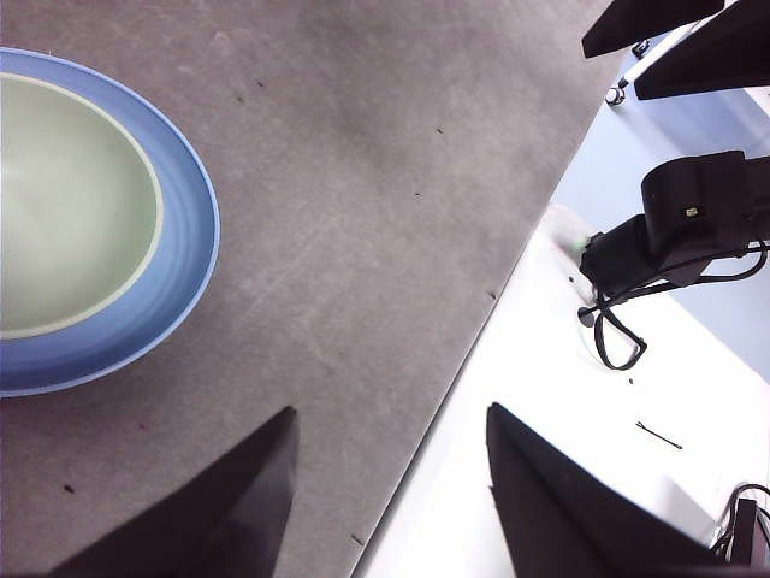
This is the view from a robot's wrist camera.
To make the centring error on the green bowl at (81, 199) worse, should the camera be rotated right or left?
Right
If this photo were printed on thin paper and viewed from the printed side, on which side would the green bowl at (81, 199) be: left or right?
Left
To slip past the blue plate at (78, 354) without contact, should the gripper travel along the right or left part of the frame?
Right
